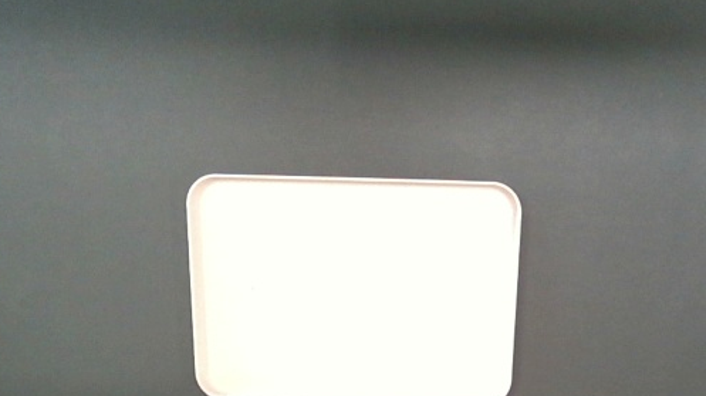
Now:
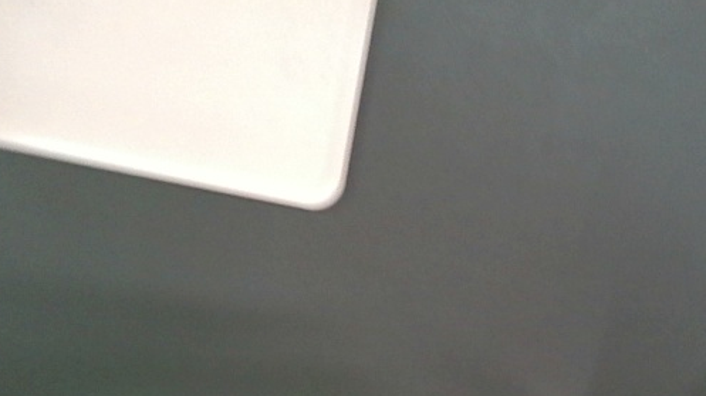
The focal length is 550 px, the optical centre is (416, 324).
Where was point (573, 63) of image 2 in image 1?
[694, 246]
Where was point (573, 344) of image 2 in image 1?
out of view
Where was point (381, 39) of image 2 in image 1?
[526, 263]
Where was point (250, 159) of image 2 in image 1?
[429, 377]
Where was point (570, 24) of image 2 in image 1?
[685, 217]
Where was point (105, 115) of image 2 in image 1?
[311, 365]
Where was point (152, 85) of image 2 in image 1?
[346, 335]
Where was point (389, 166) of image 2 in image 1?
[547, 361]
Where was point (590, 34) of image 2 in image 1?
[704, 221]
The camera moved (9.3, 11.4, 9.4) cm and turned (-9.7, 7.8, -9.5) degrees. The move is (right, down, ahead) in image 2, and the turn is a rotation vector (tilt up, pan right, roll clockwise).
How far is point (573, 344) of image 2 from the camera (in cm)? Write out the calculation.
In image 1: out of view, so can't triangulate
Depth ≈ 67.6 cm
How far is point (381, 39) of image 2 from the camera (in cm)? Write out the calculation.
In image 1: (526, 263)
Lens distortion: small
With the camera's turn undone = (526, 263) rotated by (9.7, -7.8, 9.5) degrees = (468, 182)
Shift in y = 182 − 39 = 143 px
Pixels from centre = 182 − 324 = -142 px
Depth = (focal length × move down − pixels from centre × move ahead) / shift = (550 × 11.4 − (-142) × 9.4) / 143 = (6270 − (-1334.8)) / 143 = 7604.8 / 143 = 53.2 cm
